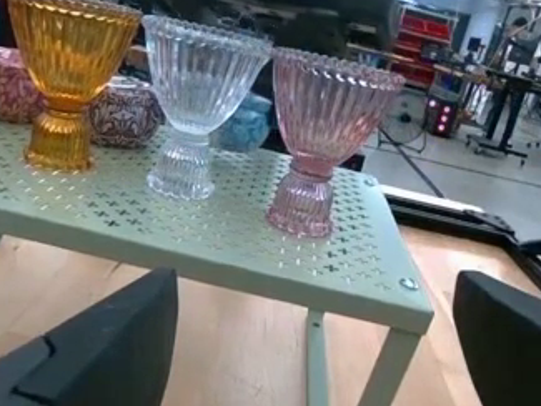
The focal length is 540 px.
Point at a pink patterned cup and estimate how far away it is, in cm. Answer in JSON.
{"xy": [335, 94], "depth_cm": 24.8}
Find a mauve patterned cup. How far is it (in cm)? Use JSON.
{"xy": [2, 97], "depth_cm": 34.2}
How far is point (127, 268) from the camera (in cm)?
48.3
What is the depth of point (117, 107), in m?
0.346
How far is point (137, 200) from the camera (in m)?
0.277
